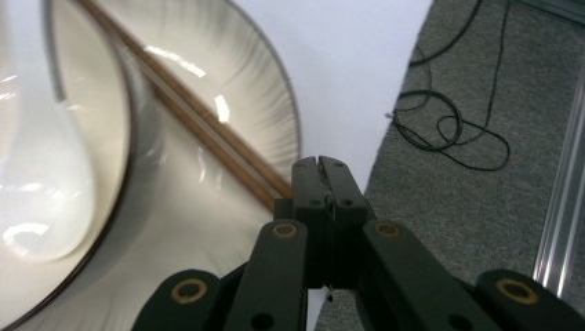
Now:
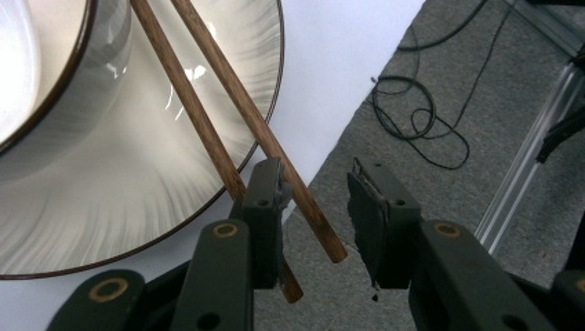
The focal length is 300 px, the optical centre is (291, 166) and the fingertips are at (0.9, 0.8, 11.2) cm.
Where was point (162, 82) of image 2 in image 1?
[195, 161]
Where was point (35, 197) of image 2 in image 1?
[100, 302]
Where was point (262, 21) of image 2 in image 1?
[272, 93]
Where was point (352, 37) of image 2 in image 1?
[358, 82]
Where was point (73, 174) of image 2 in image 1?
[133, 265]
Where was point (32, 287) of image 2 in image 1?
out of view
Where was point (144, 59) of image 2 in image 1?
[176, 141]
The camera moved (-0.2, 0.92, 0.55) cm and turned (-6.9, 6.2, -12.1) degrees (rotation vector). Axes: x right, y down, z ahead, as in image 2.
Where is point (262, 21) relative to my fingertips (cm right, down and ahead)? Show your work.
In image 1: (272, 93)
Lens distortion: small
With the camera's turn undone = (272, 93) rotated by (6.9, -6.2, 12.1) degrees = (258, 47)
Parallax in y = 47 − 21 = 26 px
Pixels from centre = 47 − 166 = -119 px
Depth = (focal length × move down − pixels from centre × move ahead) ÷ parallax = (300 × 0.92 − (-119) × 0.55) ÷ 26 = (276 − (-65.45)) ÷ 26 = 341.45 ÷ 26 = 13.1 cm
Right of the camera = (x − centre x) × depth ÷ focal length = (262 − 291) × 13.1 ÷ 300 = -1.3 cm
Down from the camera = (y − centre y) × depth ÷ focal length = (21 − 166) × 13.1 ÷ 300 = -6.3 cm
Offset = (right, down, depth) − fingertips = (-1.3, -6.3, 13.1) − (0.9, 0.8, 11.2) = (-2.2, -7.1, 1.9) cm
Between the fingers? no
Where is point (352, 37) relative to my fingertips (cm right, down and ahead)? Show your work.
In image 1: (358, 82)
Lens distortion: small
With the camera's turn undone = (358, 82) rotated by (6.9, -6.2, 12.1) degrees = (347, 57)
Parallax in y = 57 − 37 = 20 px
Pixels from centre = 57 − 166 = -109 px
Depth = (focal length × move down − pixels from centre × move ahead) ÷ parallax = (300 × 0.92 − (-109) × 0.55) ÷ 20 = (276 − (-59.95)) ÷ 20 = 335.95 ÷ 20 = 16.8 cm
Right of the camera = (x − centre x) × depth ÷ focal length = (352 − 291) × 16.8 ÷ 300 = 3.4 cm
Down from the camera = (y − centre y) × depth ÷ focal length = (37 − 166) × 16.8 ÷ 300 = -7.2 cm
Offset = (right, down, depth) − fingertips = (3.4, -7.2, 16.8) − (0.9, 0.8, 11.2) = (2.5, -8.0, 5.6) cm
Between the fingers? no
